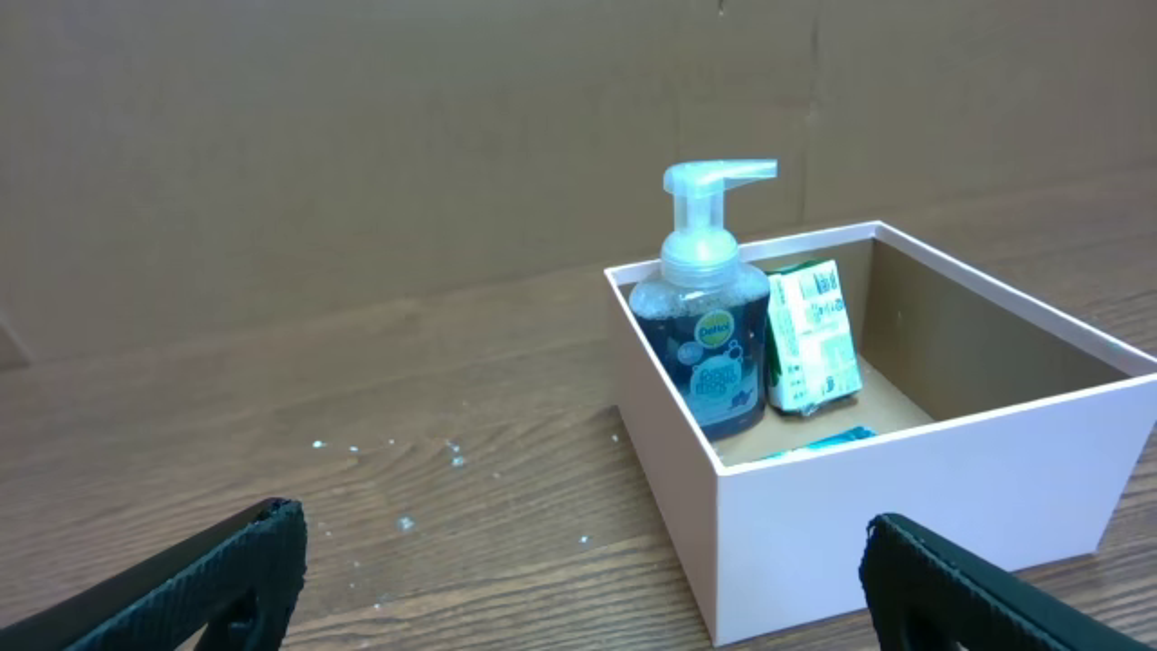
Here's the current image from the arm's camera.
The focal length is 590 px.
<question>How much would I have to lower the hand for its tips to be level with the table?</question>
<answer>173mm</answer>
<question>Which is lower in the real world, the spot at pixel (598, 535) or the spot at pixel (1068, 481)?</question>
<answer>The spot at pixel (598, 535)</answer>
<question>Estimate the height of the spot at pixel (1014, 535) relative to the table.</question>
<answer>29mm</answer>
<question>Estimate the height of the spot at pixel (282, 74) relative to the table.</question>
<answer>223mm</answer>
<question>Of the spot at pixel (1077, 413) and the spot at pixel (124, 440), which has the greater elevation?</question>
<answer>The spot at pixel (1077, 413)</answer>
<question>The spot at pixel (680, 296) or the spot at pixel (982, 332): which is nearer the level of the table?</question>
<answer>The spot at pixel (982, 332)</answer>
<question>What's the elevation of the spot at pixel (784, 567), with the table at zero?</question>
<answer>45mm</answer>
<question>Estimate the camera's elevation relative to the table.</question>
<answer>249mm</answer>
